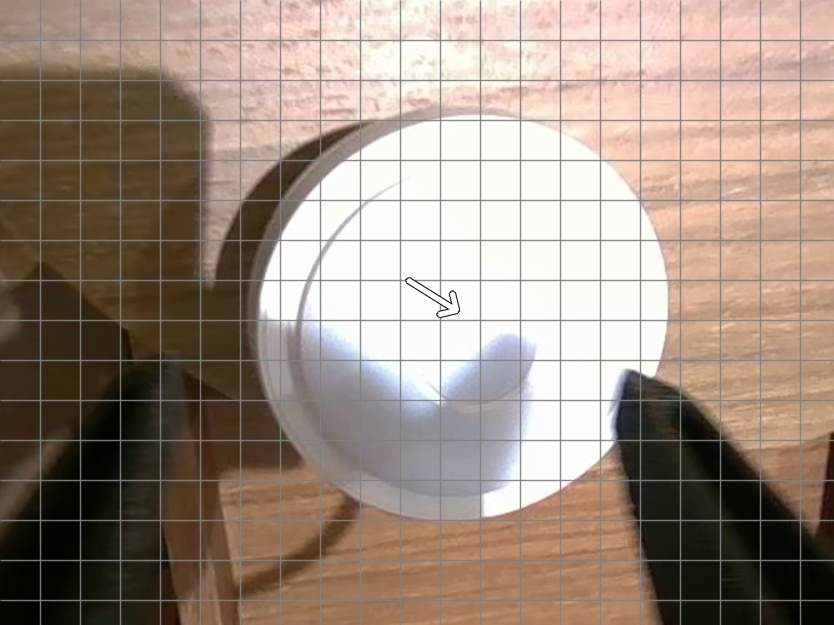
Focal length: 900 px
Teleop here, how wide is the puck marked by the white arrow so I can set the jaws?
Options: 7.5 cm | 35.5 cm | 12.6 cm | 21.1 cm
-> 7.5 cm
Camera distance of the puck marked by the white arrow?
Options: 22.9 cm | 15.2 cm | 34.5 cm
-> 15.2 cm
